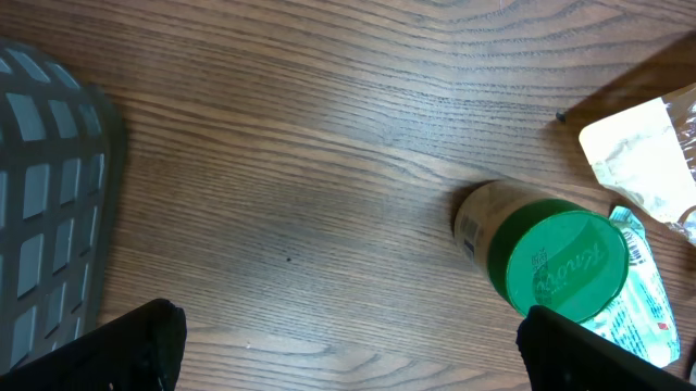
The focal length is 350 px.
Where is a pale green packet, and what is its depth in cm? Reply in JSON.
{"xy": [634, 324], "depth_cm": 25.1}
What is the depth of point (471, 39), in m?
0.234
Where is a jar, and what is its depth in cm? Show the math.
Position in the image: (547, 249)
Opposite edges: (516, 309), (560, 200)
Apparent span = √((560 − 516)² + (309 − 200)²) = 118 px
True span ≈ 6.1 cm
Distance from the camera = focal length × true span / apparent span = 350 × 6.1 / 118 = 18.1 cm
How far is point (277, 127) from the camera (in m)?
0.241
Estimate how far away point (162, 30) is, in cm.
22.5
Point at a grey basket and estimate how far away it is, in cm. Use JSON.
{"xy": [61, 128], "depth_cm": 15.8}
